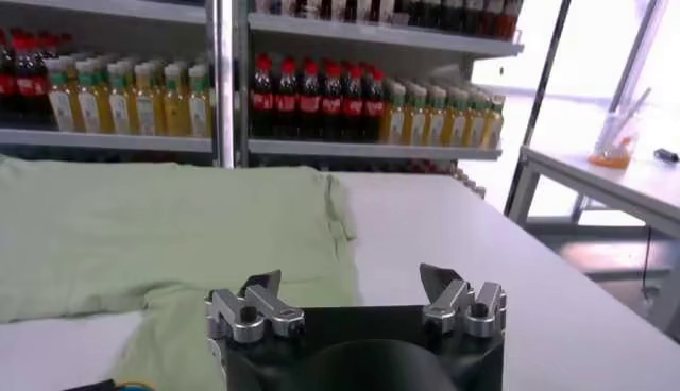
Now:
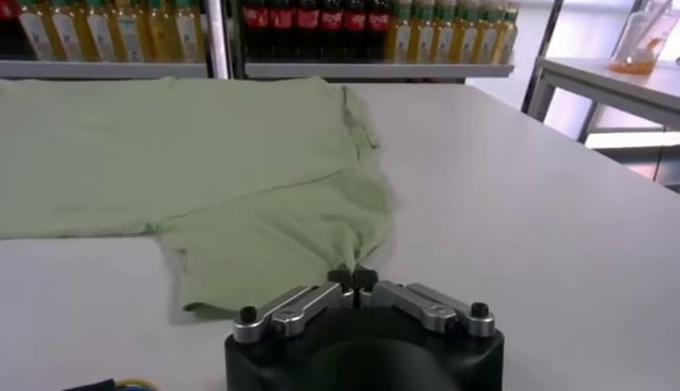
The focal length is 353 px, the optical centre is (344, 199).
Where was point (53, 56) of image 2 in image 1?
[73, 128]
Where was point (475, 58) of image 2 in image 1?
[465, 142]
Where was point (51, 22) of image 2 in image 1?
[76, 99]
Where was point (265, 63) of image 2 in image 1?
[267, 140]
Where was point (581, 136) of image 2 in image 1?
[575, 213]
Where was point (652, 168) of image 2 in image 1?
[644, 249]
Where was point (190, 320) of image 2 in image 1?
out of view
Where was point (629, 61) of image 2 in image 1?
[606, 155]
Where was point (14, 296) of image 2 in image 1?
out of view
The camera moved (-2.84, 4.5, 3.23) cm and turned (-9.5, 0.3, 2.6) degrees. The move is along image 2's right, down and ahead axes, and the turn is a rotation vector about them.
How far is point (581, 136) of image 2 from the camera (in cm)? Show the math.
Same point in image 1: (575, 213)
Lens distortion: small
Without the rotation = (575, 213) rotated by (9.5, -0.3, -2.6) degrees = (574, 144)
Parallax in y = 144 − 136 = 8 px, too small to triangulate
Depth by eye ≈ 228.3 cm
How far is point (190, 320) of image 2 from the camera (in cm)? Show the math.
Same point in image 1: out of view, so can't triangulate
Depth by eye ≈ 20.0 cm
